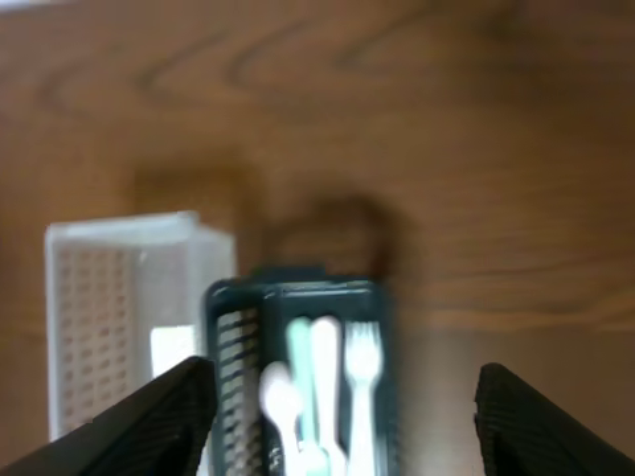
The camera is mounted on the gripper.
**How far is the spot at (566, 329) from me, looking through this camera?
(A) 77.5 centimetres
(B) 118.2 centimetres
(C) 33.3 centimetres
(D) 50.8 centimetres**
(C) 33.3 centimetres

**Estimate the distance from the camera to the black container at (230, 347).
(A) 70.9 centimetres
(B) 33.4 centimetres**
(B) 33.4 centimetres

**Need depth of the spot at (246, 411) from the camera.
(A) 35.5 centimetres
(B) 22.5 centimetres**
(A) 35.5 centimetres

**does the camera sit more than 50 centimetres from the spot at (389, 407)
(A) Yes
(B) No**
(B) No

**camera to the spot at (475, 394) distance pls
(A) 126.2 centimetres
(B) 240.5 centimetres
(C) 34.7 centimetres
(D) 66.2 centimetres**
(C) 34.7 centimetres

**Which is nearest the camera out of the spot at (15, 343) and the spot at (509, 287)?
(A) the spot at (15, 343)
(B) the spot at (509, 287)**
(B) the spot at (509, 287)

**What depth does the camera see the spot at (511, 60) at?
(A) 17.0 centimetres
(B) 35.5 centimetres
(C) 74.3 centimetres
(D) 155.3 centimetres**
(B) 35.5 centimetres

